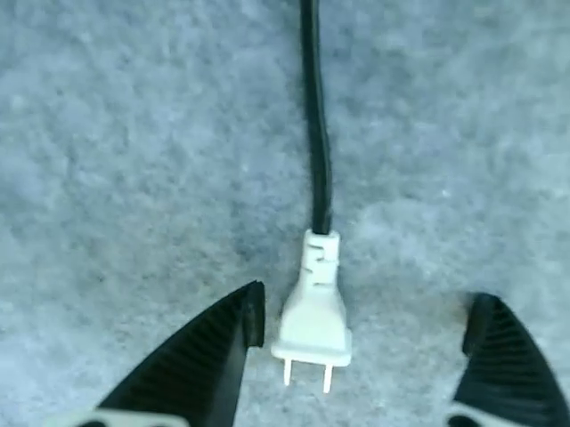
distance camera point [510, 366]
=> Approximately 0.087 m
Compute the depth of the loose plug at [313, 321] in camera coordinates.
=> Approximately 0.110 m
Point [36, 324] is it farther from camera than point [301, 189]?
=> Yes
What is the true 3D distance from the loose plug at [313, 321] to point [126, 267]?
=> Approximately 0.063 m
